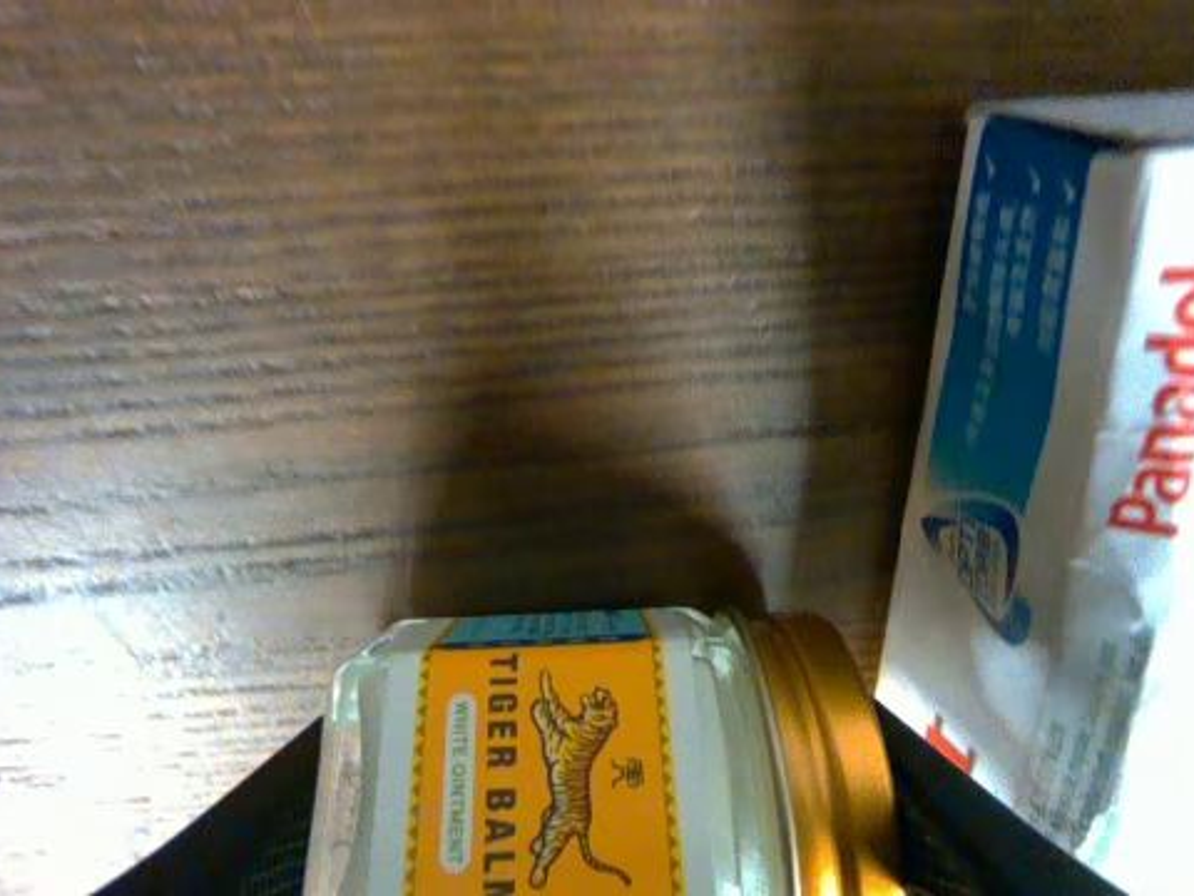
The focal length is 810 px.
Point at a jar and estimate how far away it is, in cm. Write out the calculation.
Pixel: (620, 750)
Edge pixels: (322, 752), (884, 752)
Span in pixels = 884 - 322 = 562 px
Physical span ≈ 5.0 cm
Depth = focal length × physical span / span in pixels = 810 × 5.0 / 562 = 7.2 cm
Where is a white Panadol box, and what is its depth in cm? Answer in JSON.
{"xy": [1145, 650], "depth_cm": 6.9}
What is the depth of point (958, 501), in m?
0.08
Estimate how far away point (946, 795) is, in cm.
6.8
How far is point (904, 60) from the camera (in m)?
0.07
